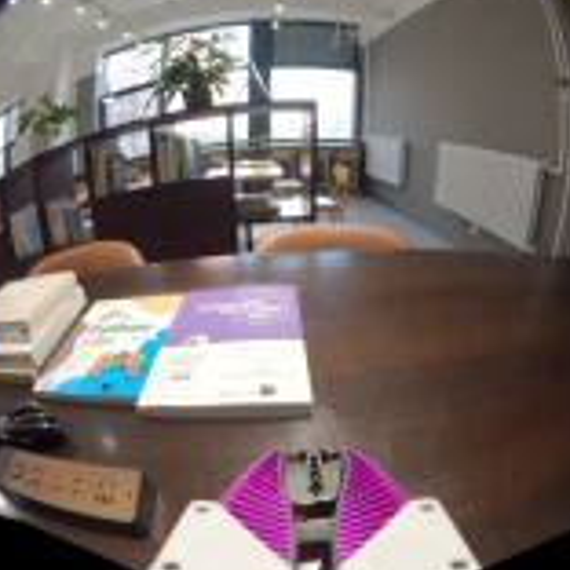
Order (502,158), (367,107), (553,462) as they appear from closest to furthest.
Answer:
(553,462) → (502,158) → (367,107)

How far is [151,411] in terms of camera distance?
0.312 m

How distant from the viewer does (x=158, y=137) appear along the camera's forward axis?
134.4 cm

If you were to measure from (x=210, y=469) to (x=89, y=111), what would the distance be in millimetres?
7108

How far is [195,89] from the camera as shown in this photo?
1.343 m

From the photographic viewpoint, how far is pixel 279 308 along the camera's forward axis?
0.483 metres

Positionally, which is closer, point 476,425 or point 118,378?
point 476,425

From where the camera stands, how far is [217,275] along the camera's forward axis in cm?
64.0

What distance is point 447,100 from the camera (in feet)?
9.105

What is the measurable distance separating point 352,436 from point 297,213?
1413 mm

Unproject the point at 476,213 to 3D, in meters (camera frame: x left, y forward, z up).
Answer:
(-1.761, 2.551, 0.722)

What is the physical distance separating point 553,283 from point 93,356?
1.005 meters

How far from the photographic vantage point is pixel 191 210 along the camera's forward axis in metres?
1.460

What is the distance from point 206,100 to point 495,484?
1745 mm

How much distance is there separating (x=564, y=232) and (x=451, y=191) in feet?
5.106

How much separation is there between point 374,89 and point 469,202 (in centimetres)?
347.1

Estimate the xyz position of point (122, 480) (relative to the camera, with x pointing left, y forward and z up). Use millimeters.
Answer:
(144, 208, -159)

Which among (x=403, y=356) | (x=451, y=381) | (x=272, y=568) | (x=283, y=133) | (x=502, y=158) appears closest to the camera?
(x=272, y=568)

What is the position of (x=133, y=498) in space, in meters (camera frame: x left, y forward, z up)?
(0.128, 0.193, -0.166)

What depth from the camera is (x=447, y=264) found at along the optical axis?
2.238ft

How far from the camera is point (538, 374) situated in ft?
1.093

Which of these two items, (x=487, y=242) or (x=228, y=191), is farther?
(x=487, y=242)

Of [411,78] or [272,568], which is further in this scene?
[411,78]
